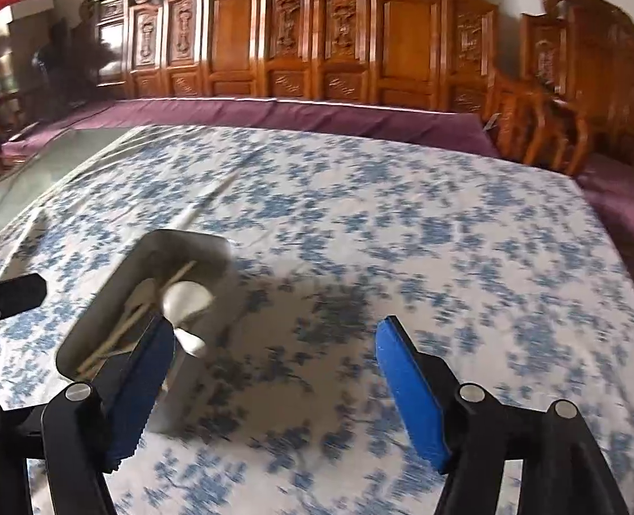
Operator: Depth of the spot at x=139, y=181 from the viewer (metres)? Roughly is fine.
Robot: Around 0.57 m
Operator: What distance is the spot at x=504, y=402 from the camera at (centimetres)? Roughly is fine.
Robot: Around 28 cm
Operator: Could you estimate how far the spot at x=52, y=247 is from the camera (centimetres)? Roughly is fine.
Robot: Around 43 cm
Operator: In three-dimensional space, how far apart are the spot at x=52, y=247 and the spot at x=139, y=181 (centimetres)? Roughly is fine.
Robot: Around 21 cm
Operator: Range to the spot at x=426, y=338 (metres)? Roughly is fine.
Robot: Around 0.34 m
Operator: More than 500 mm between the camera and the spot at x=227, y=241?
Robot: No
